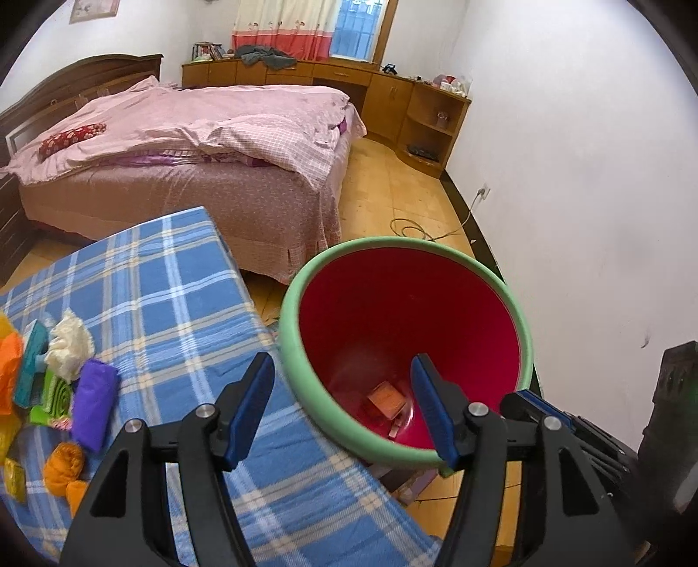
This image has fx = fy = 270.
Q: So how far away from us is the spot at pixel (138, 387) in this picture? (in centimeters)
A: about 15.5 cm
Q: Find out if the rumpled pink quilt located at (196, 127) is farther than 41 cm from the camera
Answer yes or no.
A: yes
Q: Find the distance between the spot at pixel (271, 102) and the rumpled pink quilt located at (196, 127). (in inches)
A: about 24.4 in
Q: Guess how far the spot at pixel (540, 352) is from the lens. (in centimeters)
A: about 81.1 cm
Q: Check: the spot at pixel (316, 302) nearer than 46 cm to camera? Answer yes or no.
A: yes
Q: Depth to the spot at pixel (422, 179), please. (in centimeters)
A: about 207.7 cm
